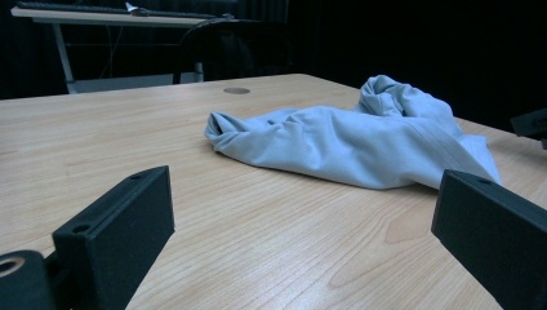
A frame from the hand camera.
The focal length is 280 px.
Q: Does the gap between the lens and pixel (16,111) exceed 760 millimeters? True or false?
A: false
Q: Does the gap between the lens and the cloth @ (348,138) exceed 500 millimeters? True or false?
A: false
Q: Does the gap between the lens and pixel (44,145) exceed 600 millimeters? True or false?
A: false
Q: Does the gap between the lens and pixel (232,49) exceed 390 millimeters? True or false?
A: true
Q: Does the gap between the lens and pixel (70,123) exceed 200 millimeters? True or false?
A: true
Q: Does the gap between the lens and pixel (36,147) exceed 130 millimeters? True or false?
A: true
